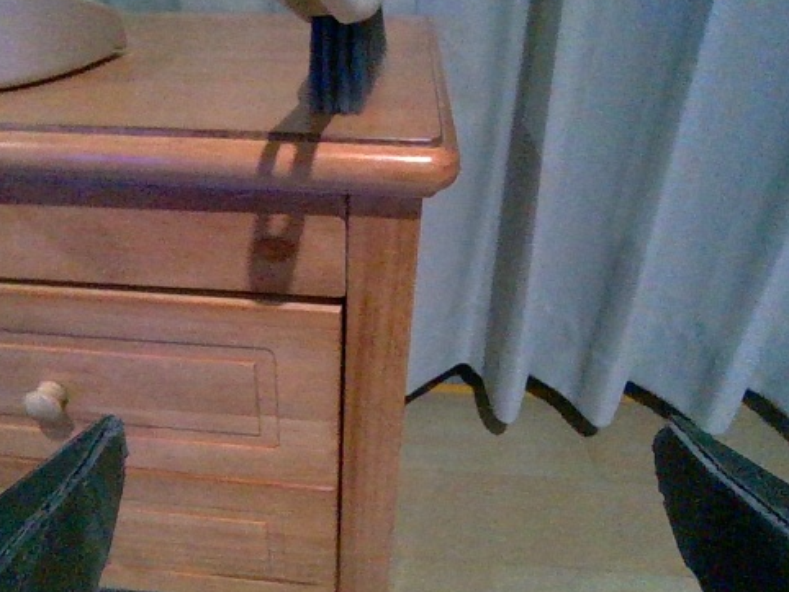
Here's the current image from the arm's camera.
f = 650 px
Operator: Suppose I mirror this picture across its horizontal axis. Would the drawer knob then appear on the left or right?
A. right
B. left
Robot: B. left
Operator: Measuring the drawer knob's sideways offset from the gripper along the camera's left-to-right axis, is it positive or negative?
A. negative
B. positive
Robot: A. negative
